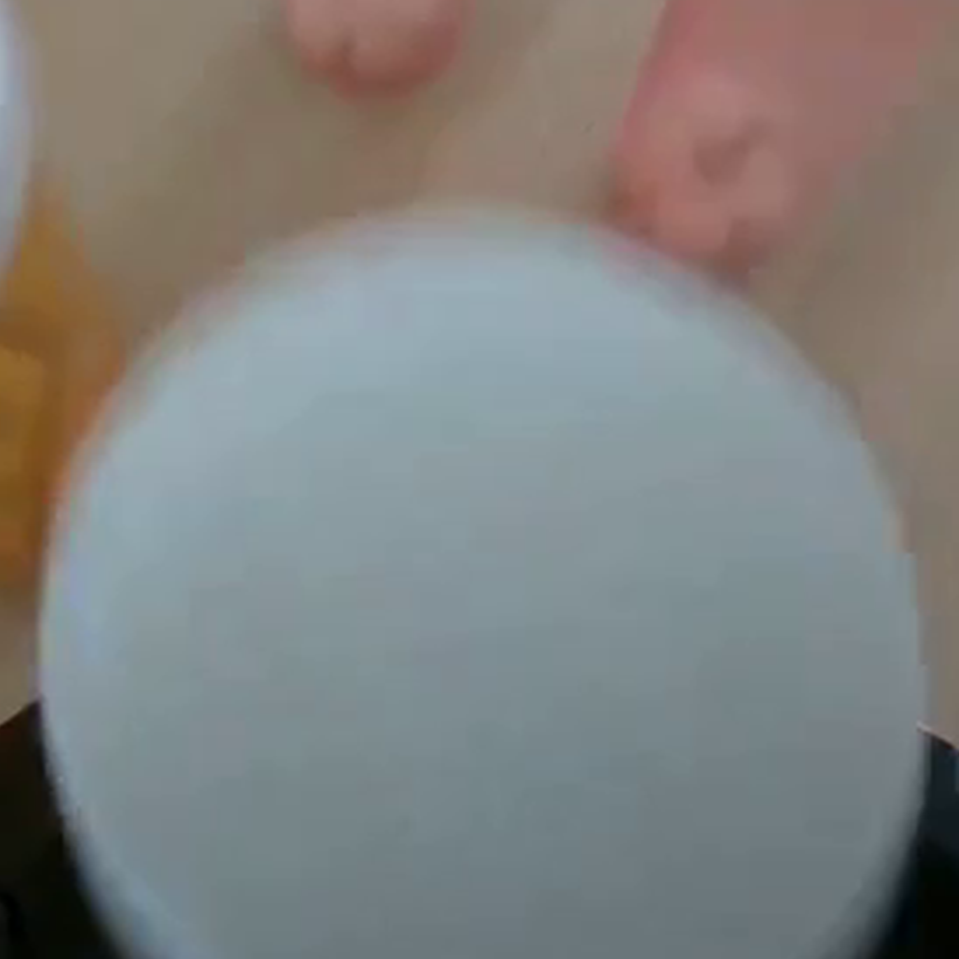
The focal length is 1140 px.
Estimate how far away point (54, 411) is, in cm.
9.6
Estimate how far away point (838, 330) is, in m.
0.130
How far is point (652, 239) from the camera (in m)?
0.130
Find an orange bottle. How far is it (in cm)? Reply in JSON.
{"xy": [477, 649], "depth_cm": 6.1}
